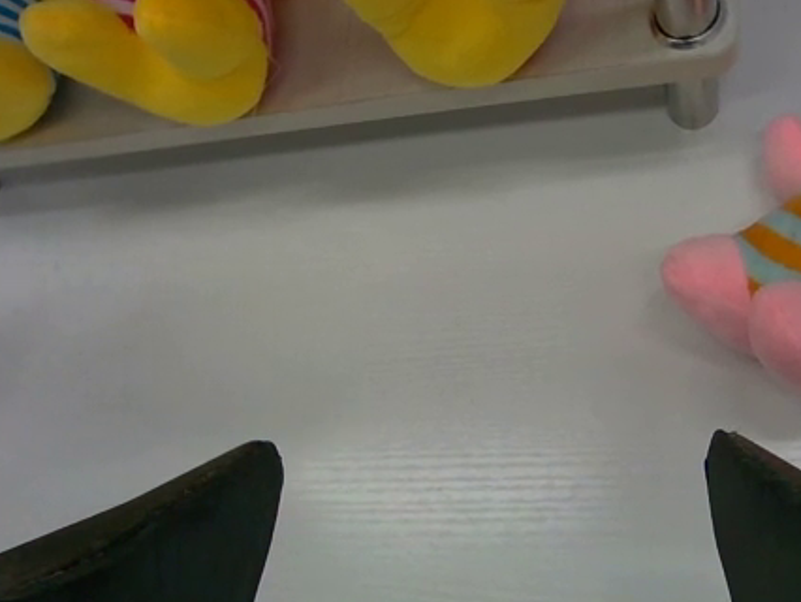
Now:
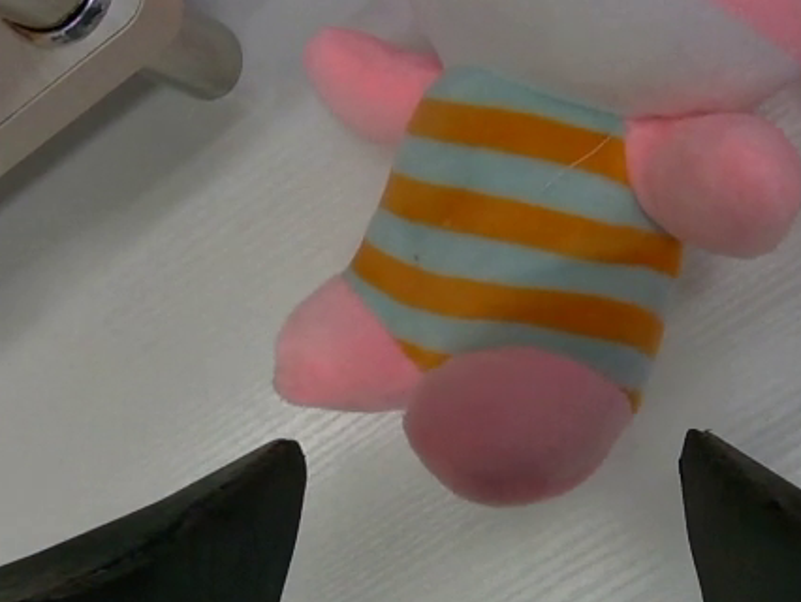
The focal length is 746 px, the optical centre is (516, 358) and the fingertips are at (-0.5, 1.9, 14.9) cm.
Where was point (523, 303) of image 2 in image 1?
out of view
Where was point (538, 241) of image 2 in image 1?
out of view
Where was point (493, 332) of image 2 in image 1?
out of view
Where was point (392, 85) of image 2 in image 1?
out of view
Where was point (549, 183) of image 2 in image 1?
out of view
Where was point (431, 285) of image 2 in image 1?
[795, 251]
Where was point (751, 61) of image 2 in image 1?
out of view
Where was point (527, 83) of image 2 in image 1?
out of view
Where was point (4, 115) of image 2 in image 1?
[614, 64]
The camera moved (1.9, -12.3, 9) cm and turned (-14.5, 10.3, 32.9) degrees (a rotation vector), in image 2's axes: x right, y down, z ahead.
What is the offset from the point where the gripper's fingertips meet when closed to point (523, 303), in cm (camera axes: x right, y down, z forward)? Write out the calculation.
In image 1: out of view, so can't triangulate
Estimated depth: about 15.6 cm
Right of the camera = (x - centre x) * depth / focal length = (523 - 516) * 15.6 / 746 = 0.1 cm
Down from the camera = (y - centre y) * depth / focal length = (303 - 358) * 15.6 / 746 = -1.2 cm
Offset = (right, down, depth) - fingertips = (0.1, -1.2, 15.6) - (-0.5, 1.9, 14.9) = (0.6, -3.1, 0.7) cm
Between the fingers? no
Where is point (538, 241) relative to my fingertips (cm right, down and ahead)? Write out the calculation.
In image 1: out of view, so can't triangulate
Estimated depth: about 15.6 cm
Right of the camera = (x - centre x) * depth / focal length = (538 - 516) * 15.6 / 746 = 0.5 cm
Down from the camera = (y - centre y) * depth / focal length = (241 - 358) * 15.6 / 746 = -2.4 cm
Offset = (right, down, depth) - fingertips = (0.5, -2.4, 15.6) - (-0.5, 1.9, 14.9) = (1.0, -4.3, 0.7) cm
Between the fingers? no
